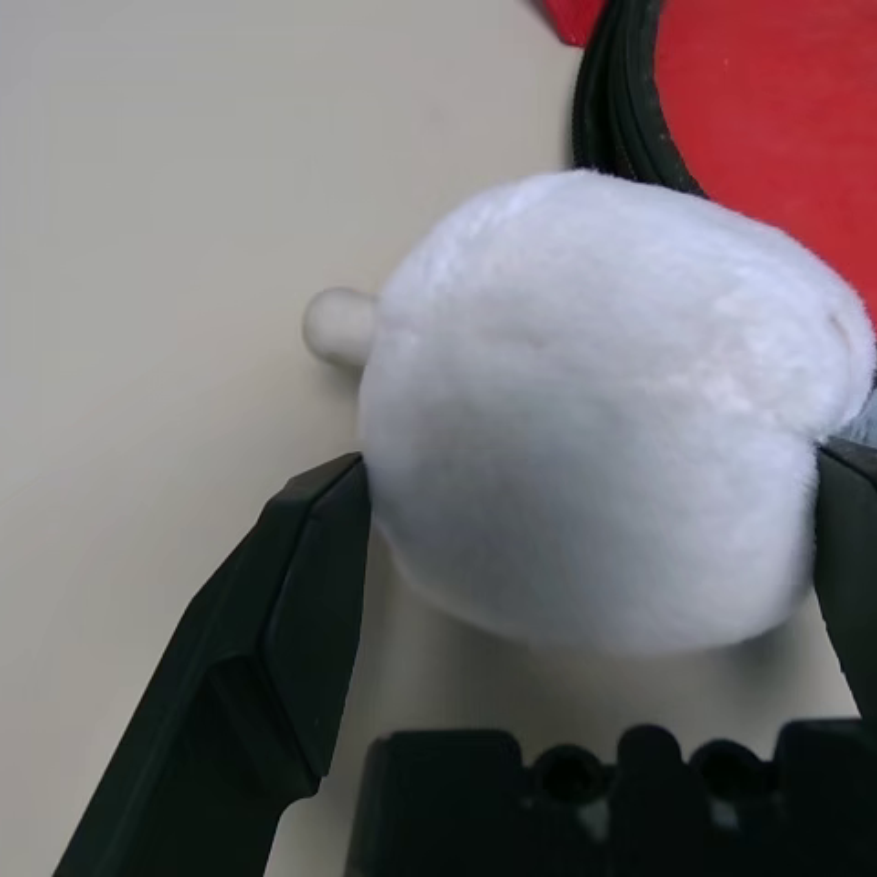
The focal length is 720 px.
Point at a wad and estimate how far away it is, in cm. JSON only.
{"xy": [602, 401], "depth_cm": 9.8}
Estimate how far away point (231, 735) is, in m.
0.075
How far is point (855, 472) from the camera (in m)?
0.095
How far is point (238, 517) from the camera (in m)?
0.137
